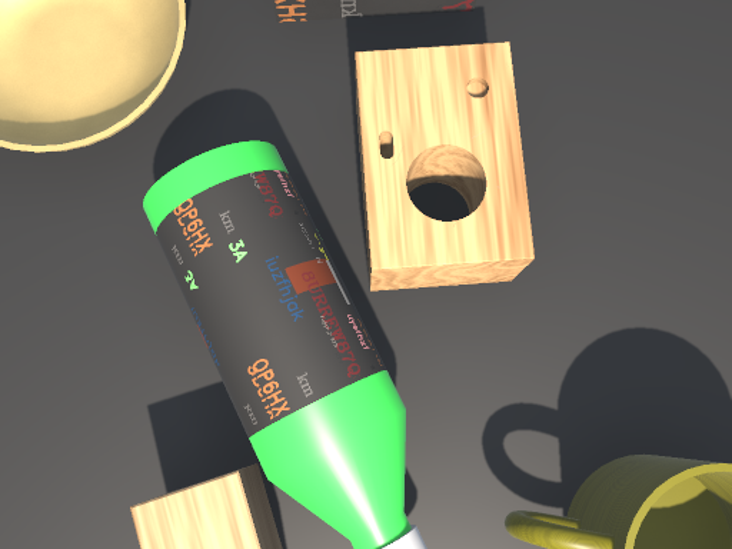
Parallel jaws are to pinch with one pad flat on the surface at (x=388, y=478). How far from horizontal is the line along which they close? 44 degrees
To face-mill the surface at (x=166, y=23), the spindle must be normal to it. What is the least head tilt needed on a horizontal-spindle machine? 42 degrees
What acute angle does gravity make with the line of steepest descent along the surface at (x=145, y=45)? 64 degrees
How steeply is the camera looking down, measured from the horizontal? 79 degrees
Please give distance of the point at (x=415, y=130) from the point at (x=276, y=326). 10.7 centimeters
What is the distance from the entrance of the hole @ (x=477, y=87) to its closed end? 0.5 centimeters
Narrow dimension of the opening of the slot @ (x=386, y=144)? 0.6 centimeters
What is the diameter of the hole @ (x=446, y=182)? 3.5 centimeters
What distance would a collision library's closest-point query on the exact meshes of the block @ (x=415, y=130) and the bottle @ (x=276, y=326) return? 1.2 centimeters
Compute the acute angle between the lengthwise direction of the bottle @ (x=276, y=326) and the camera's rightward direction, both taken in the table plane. 64 degrees
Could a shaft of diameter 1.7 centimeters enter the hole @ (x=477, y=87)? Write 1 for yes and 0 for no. 0
